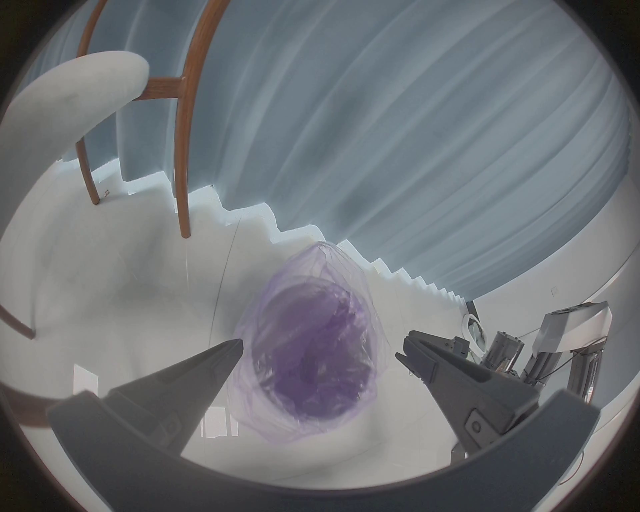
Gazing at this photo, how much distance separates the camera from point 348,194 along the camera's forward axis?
22.04 inches

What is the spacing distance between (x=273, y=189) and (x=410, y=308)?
87.4cm

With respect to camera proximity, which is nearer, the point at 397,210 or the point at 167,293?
the point at 167,293

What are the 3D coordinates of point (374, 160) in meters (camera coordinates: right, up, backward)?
(0.162, 0.292, -0.465)

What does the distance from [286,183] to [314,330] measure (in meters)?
0.403

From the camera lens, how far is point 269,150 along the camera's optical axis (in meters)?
0.391

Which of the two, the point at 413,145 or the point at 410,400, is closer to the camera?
the point at 413,145

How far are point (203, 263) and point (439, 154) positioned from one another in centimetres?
69.5

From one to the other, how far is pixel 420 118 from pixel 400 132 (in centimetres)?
7.0

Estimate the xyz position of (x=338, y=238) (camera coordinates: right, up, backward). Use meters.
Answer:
(0.068, 0.070, -0.640)

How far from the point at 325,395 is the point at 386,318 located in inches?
22.84

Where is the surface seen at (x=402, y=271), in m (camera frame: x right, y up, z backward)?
(0.506, -0.088, -1.001)

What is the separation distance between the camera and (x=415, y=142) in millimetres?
380

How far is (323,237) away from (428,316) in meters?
0.827

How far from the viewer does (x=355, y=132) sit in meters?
0.317

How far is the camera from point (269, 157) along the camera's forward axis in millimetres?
414

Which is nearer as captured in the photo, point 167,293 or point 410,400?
point 167,293

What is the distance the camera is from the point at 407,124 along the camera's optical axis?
36.8 centimetres

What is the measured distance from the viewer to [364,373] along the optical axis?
0.253m

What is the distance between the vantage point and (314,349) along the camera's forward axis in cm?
26.7

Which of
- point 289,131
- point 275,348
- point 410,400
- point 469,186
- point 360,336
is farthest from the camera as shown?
point 410,400

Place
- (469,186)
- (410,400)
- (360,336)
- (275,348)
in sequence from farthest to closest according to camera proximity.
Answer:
1. (410,400)
2. (469,186)
3. (360,336)
4. (275,348)

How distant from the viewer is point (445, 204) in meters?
0.504
